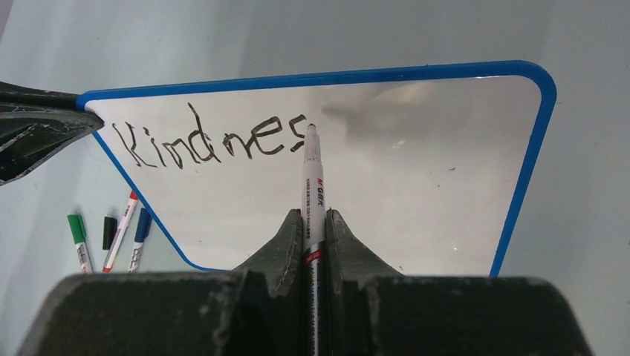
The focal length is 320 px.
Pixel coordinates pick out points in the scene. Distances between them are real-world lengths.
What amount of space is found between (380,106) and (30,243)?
54.0 cm

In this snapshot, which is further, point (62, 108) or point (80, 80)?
point (80, 80)

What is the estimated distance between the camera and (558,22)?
0.999ft

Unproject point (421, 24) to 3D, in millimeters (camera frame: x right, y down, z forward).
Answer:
(111, -166, 340)

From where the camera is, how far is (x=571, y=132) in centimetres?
29.1

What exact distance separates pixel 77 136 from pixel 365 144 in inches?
8.44

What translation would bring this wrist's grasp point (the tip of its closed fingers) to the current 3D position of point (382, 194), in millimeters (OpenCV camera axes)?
(45, -7, 68)

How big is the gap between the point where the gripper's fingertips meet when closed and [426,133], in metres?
0.081

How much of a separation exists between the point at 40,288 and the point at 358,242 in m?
0.535

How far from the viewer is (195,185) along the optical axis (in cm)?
25.9

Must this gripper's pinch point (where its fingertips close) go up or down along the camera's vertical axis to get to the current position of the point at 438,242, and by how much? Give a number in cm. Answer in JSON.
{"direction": "down", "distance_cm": 2.9}

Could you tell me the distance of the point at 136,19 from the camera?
449mm

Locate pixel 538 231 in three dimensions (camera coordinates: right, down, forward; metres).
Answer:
(0.203, 0.047, 0.290)

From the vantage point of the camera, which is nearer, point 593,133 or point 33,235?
point 593,133

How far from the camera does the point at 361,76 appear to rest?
0.553 feet

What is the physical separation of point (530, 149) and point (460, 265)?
0.111 m

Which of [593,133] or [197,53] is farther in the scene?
[197,53]

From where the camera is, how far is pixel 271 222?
0.267 metres

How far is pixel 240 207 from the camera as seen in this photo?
0.865ft

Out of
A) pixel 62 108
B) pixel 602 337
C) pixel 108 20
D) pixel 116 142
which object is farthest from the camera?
pixel 108 20

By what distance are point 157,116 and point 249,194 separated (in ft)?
0.283

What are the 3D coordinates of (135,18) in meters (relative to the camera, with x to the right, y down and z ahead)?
(-0.258, -0.230, 0.449)

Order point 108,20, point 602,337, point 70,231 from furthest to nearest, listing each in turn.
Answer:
point 108,20
point 70,231
point 602,337

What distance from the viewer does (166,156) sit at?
24.5 centimetres

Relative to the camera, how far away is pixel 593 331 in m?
0.271

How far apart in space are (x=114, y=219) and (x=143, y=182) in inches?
7.43

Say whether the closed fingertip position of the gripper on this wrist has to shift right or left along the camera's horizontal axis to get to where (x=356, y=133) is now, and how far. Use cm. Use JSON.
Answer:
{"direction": "right", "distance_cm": 2.4}
